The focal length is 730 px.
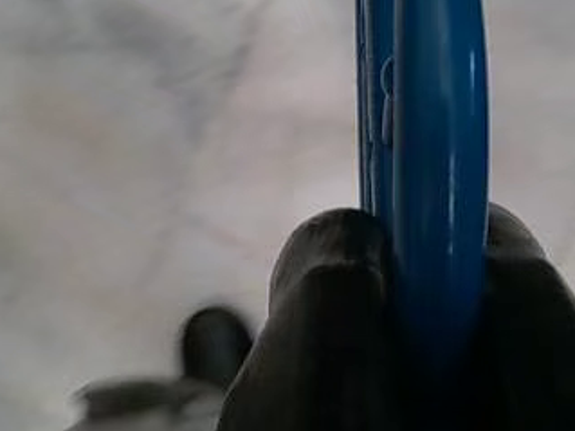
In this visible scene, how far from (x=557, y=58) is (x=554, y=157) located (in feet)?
0.294

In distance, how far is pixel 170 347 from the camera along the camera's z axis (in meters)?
0.627

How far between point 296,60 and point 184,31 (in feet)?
0.332

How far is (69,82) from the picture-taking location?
621mm

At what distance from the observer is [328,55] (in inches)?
24.76

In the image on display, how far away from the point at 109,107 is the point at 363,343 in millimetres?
593

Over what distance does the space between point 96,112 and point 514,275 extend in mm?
590

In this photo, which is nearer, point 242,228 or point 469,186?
point 469,186

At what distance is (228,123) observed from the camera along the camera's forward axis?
0.627 m

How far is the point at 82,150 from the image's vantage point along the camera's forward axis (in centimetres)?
62.2

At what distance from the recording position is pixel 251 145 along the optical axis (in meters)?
0.628

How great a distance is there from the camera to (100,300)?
2.049ft

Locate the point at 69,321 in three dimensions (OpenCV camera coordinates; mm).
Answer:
(-186, 90, 624)

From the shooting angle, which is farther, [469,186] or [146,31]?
[146,31]

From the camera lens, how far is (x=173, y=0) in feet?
2.045

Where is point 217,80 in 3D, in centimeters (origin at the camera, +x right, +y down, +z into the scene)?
(-6.2, -11.9, 62.6)

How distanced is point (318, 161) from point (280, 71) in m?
0.086

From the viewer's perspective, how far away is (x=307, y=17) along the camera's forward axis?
0.628m

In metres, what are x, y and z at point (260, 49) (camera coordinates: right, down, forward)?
(-0.024, -0.146, 0.627)

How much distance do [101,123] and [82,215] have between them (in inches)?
3.19

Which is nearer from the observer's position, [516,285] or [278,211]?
[516,285]
